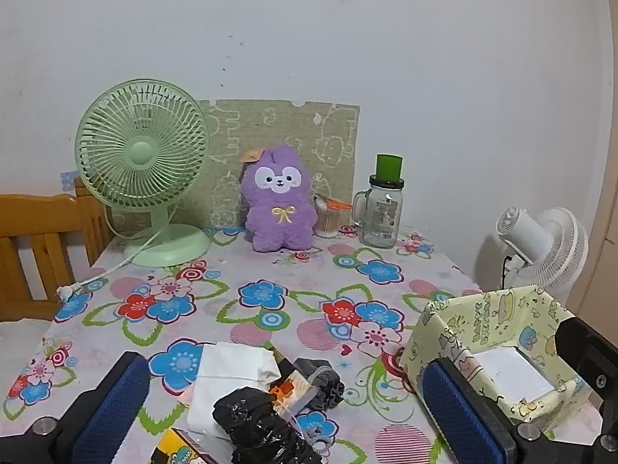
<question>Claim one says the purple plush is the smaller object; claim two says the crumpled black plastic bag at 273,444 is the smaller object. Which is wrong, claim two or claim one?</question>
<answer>Claim one</answer>
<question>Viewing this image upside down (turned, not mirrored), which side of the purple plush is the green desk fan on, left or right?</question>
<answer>Right</answer>
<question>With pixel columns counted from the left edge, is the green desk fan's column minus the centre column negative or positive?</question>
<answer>Negative</answer>
